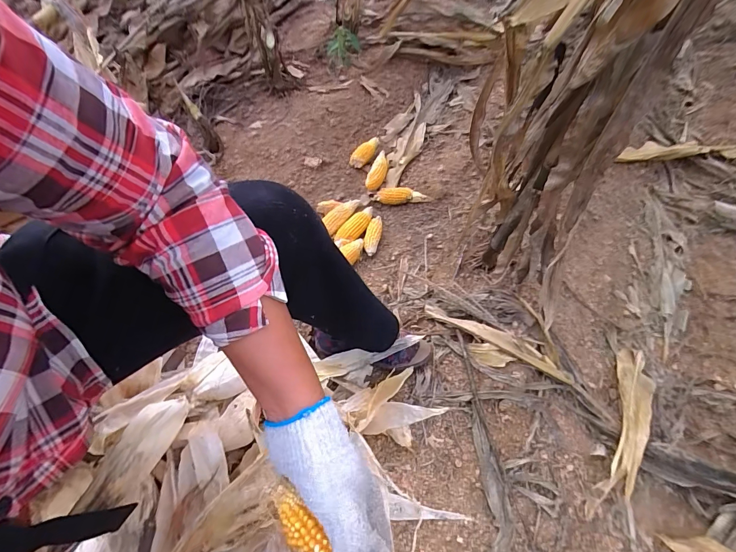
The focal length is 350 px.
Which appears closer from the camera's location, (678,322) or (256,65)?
(678,322)

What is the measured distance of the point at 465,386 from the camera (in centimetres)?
70.3

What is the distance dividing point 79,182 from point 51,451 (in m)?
0.248

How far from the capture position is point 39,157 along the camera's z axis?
186 millimetres

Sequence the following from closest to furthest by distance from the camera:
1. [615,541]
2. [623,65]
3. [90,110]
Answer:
[90,110] < [623,65] < [615,541]

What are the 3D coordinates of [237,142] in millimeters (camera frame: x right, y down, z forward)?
(-357, -364, 954)

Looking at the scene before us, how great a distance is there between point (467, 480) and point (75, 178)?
2.250ft

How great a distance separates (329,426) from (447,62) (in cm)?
143.6

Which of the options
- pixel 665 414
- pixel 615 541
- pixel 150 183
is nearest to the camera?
pixel 150 183

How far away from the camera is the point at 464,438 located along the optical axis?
25.83 inches

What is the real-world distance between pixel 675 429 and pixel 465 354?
48.2 centimetres

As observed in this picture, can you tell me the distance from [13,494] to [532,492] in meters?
0.714

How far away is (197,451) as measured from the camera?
0.551 m

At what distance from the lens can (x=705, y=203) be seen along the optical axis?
0.995 metres

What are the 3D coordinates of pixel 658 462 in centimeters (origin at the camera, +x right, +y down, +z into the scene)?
(57.2, 36.7, 68.8)

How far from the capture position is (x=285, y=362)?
0.278 meters

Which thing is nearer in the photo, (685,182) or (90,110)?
(90,110)

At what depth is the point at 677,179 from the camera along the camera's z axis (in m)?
1.121

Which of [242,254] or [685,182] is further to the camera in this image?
[685,182]

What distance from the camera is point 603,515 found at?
66.6 centimetres

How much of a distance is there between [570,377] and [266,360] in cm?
68.0

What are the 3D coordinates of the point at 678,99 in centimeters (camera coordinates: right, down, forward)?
(117.8, -66.8, 132.5)

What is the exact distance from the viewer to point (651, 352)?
2.713ft
